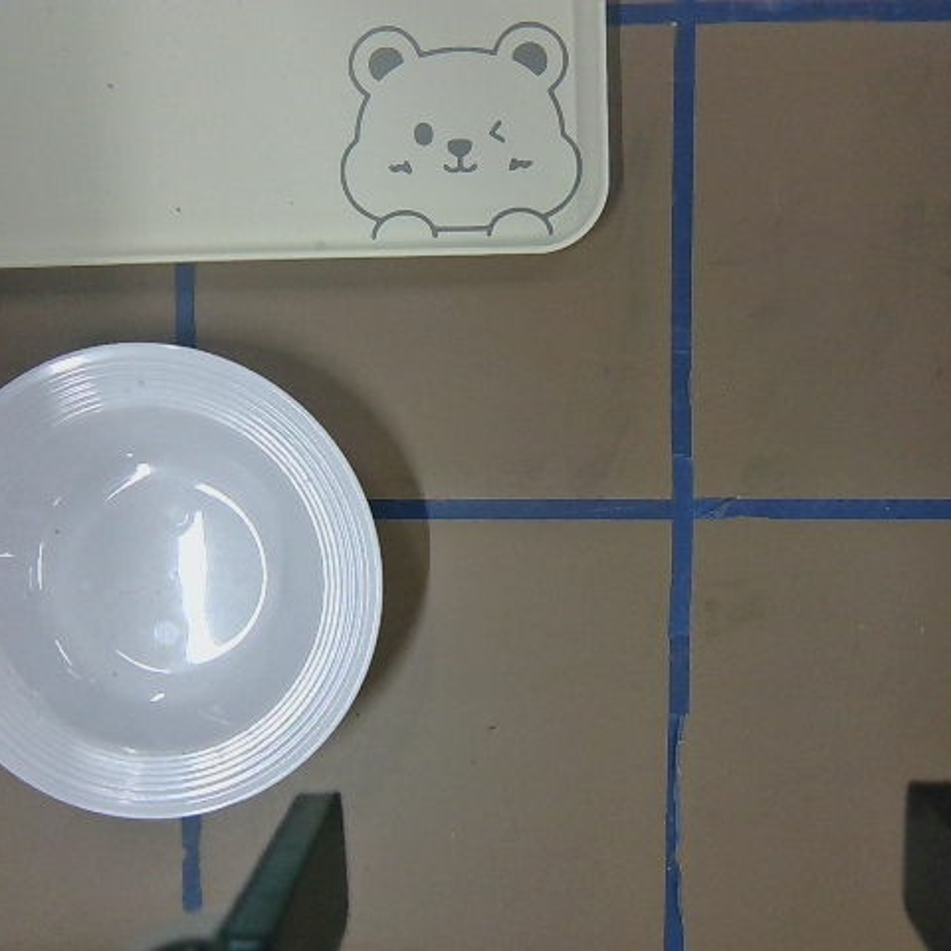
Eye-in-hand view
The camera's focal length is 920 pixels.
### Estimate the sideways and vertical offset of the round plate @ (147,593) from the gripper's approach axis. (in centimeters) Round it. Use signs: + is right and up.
-21, -3

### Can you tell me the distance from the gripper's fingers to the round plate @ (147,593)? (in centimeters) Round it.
36

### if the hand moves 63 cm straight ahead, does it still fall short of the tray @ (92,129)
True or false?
False

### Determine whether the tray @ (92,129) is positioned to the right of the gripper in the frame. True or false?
False

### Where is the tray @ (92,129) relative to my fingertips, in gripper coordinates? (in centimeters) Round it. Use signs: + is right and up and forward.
-24, 20, 30

